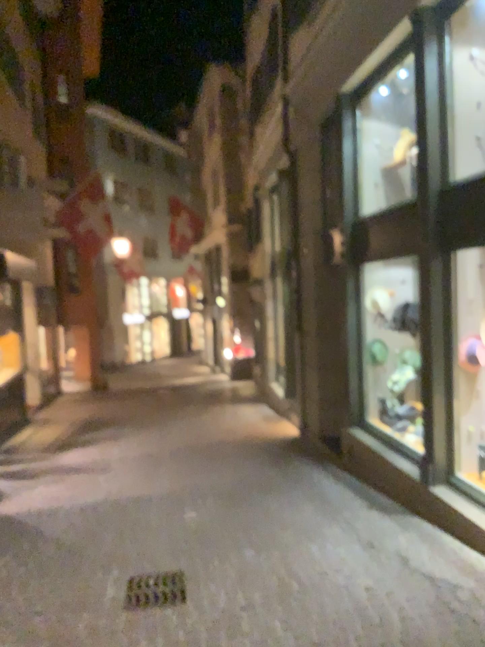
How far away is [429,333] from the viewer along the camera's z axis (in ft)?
14.7

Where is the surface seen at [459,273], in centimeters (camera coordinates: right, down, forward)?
(172, -34, 433)

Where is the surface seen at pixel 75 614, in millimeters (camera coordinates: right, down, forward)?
(-977, 1756, 3240)

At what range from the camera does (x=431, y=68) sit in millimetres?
4391

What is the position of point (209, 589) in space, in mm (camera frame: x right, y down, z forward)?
(-200, 1712, 3453)

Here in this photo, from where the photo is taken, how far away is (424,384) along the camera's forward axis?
4594 mm

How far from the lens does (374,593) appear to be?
3.24 m

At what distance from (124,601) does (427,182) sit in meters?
3.72

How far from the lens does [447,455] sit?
4.51 metres

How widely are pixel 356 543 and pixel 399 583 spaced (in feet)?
2.19

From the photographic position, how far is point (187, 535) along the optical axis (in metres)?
4.36

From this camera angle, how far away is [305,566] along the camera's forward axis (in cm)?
368

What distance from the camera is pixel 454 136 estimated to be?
4.41 metres

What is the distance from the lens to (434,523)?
430 cm
